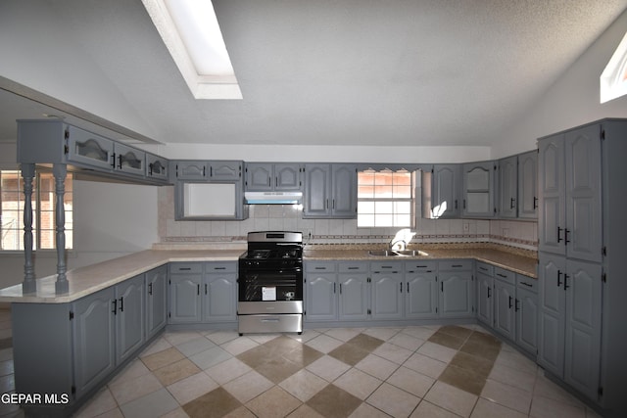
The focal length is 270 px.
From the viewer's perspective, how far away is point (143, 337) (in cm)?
276

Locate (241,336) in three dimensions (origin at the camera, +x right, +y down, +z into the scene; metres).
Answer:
(-0.85, 1.51, 3.16)

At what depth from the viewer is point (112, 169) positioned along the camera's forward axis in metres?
2.49

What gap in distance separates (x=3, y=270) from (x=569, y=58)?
771 cm

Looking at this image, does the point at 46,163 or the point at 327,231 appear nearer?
the point at 46,163

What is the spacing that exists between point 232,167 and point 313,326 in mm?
2343

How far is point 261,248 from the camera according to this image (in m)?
3.66

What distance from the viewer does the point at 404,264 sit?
11.2ft

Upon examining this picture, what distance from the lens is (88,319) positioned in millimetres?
2053

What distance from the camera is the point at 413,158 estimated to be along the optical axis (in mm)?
4105

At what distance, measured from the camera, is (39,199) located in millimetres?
4031

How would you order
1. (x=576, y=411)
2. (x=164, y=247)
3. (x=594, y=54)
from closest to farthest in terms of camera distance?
(x=576, y=411) < (x=594, y=54) < (x=164, y=247)

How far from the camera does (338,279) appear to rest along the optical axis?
3385 mm

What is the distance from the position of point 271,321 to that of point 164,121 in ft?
9.49

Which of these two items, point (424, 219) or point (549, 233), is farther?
point (424, 219)

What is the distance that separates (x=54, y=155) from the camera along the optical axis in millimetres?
1940

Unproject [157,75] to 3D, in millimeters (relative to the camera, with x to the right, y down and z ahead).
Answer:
(-1668, -1422, 2842)

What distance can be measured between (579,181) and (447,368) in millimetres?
1956

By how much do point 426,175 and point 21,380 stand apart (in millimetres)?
4664

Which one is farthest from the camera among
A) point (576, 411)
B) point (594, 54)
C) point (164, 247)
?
point (164, 247)

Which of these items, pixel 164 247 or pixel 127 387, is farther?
pixel 164 247

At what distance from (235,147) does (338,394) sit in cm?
331

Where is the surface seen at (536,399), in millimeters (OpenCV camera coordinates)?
(1771, 1518, 2115)
